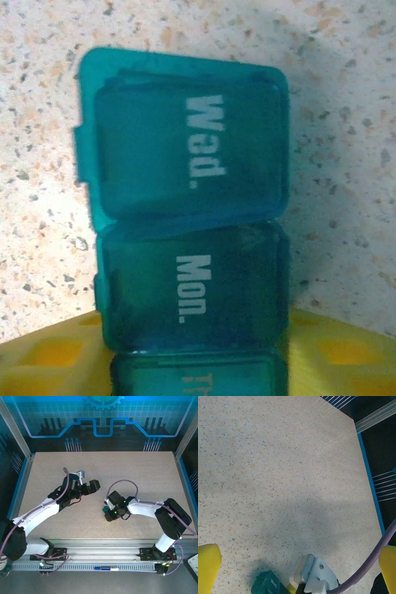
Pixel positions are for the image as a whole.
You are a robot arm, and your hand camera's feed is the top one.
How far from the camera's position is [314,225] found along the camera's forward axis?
0.289 feet

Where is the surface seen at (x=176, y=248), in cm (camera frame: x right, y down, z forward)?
(-0.4, 1.0, 6.6)

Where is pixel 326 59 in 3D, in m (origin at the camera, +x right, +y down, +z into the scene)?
(0.033, -0.035, 0.082)

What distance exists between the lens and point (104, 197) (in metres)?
0.065

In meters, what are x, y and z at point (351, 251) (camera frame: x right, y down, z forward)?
(0.041, 0.014, 0.087)

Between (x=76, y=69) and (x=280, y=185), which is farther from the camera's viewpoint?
(x=76, y=69)

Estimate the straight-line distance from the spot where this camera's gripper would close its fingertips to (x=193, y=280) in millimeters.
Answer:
32

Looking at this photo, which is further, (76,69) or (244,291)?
(76,69)

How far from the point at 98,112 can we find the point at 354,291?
3.12 inches

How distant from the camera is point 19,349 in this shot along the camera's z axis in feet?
0.212

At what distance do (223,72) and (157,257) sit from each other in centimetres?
3.9

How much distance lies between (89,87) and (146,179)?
2.1cm

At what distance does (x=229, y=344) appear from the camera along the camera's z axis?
0.226 ft

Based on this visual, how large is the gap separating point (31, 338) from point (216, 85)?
0.066 metres

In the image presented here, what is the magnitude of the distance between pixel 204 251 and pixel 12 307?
0.090m

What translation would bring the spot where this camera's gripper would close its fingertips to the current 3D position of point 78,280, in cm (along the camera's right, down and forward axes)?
(-4.0, -0.8, 1.5)

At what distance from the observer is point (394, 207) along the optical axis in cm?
8.3

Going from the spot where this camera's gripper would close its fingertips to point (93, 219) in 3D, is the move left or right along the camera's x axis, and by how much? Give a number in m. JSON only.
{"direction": "left", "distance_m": 0.022}

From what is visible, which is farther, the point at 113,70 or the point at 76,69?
the point at 76,69

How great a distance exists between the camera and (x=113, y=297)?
0.068m

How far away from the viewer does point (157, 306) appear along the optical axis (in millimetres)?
68

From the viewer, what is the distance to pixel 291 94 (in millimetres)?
85

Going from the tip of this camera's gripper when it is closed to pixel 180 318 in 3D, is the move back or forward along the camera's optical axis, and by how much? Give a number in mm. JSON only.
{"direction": "back", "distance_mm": 25}

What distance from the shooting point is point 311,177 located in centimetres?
8.7

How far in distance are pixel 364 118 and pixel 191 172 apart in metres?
0.050
